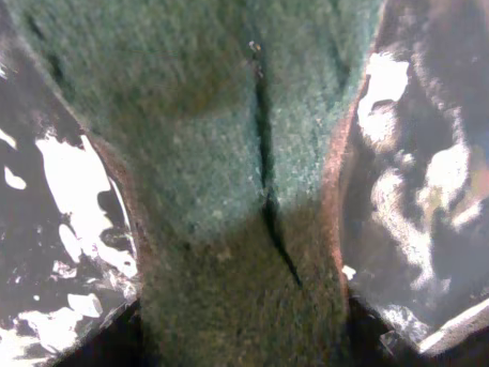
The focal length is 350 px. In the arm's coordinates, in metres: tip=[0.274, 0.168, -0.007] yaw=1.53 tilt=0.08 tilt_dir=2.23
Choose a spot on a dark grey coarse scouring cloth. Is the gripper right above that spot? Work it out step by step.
Dark grey coarse scouring cloth: at (216, 122)
Going straight down, the gripper lands at: (243, 294)
Gap right in the picture ≈ -0.005 m
Gap up in the picture ≈ 0.052 m
Picture right, in the arm's axes = (cos(yaw), sin(yaw)) = (cos(1.53), sin(1.53)) = (0.041, 0.999)
Picture up, in the arm's axes = (-sin(yaw), cos(yaw)) = (-0.999, 0.041)
Move = gap right × picture right + gap up × picture up = -0.005 × (0.041, 0.999) + 0.052 × (-0.999, 0.041) = (-0.052, -0.003) m
New position = tip + move = (0.274, 0.168) + (-0.052, -0.003) = (0.222, 0.165) m
Length of the move = √((-0.052)² + (-0.003)²) = 0.052 m
Lined up (within 0.02 m)? 0.052 ≥ 0.02, so no
